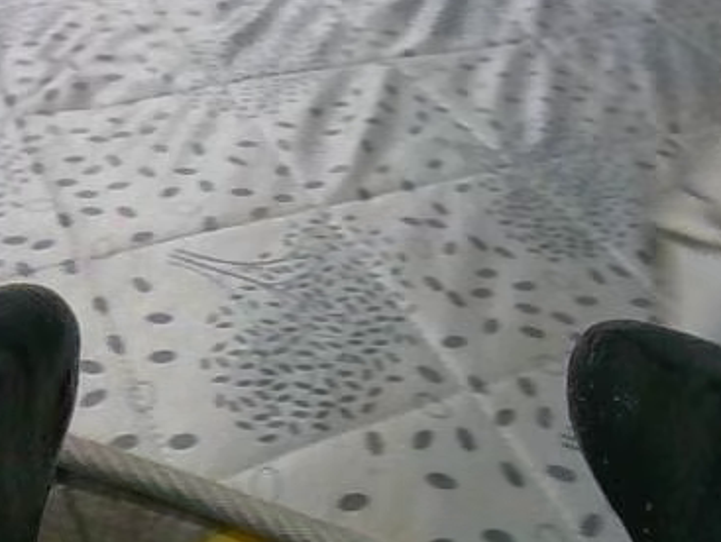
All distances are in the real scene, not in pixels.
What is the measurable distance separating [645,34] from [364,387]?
342 mm

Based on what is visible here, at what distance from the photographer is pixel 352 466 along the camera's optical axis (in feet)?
0.78

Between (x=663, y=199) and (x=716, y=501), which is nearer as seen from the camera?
(x=716, y=501)

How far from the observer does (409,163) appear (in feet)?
1.17

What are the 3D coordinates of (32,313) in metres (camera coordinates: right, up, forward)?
(-0.038, -0.005, 0.088)

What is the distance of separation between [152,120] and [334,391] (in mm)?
165

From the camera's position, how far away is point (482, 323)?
0.955 feet

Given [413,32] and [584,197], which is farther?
[413,32]

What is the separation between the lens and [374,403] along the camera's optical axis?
255 mm

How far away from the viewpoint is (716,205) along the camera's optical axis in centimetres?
29.9

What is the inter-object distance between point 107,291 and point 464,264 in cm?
13.5

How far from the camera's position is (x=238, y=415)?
243mm

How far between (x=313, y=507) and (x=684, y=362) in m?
0.16

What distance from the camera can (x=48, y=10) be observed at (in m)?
0.41

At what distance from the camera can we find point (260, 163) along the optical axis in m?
0.34

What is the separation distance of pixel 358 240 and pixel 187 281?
7.0cm

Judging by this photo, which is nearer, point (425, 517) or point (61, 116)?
point (425, 517)

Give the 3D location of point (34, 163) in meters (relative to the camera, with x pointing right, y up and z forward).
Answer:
(-0.133, 0.044, 0.316)

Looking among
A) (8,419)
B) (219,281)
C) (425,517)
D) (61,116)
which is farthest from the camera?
(61,116)

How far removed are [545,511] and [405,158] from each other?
0.574ft

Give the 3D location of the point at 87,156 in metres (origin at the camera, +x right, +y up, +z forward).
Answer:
(-0.114, 0.048, 0.326)

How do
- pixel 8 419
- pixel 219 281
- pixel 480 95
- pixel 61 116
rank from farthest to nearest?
pixel 480 95, pixel 61 116, pixel 219 281, pixel 8 419

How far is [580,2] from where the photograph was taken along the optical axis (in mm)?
518
